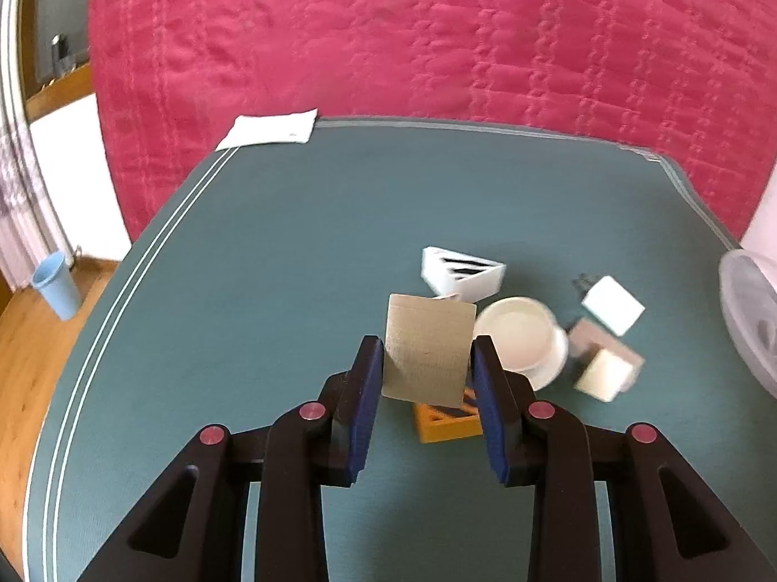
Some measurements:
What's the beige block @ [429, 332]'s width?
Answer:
I'd say 1.2 inches.
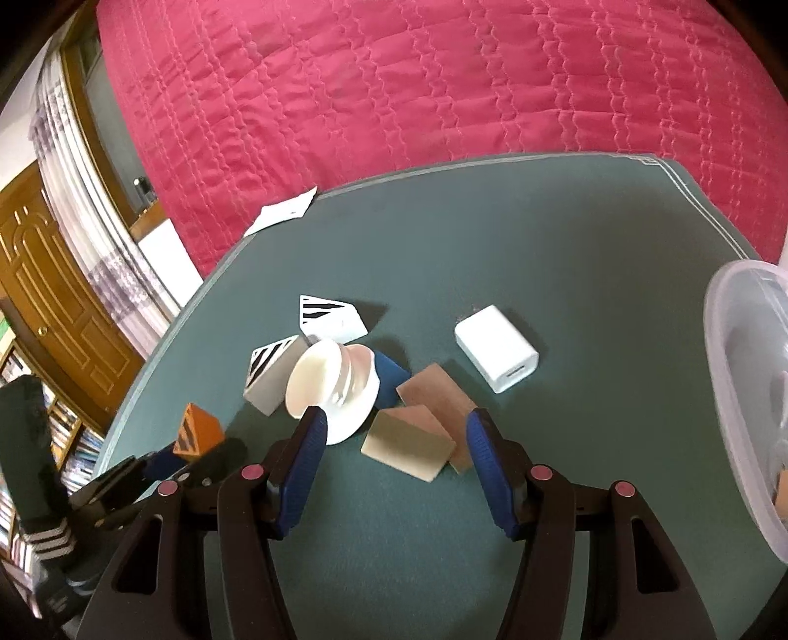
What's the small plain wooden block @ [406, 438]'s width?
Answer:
I'd say 1.5 inches.
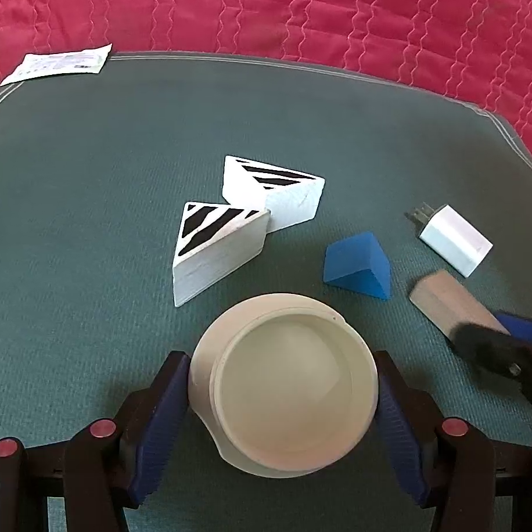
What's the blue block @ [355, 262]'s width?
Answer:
I'd say 1.4 inches.
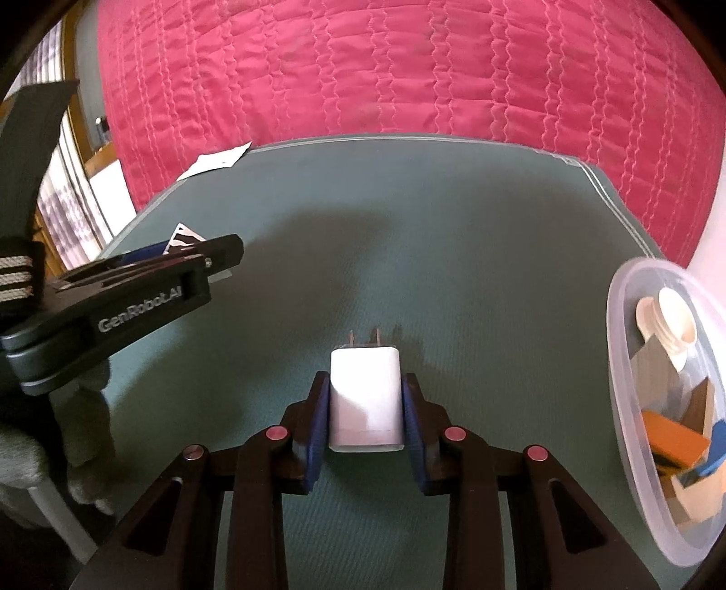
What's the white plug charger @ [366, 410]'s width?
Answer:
I'd say 1.1 inches.
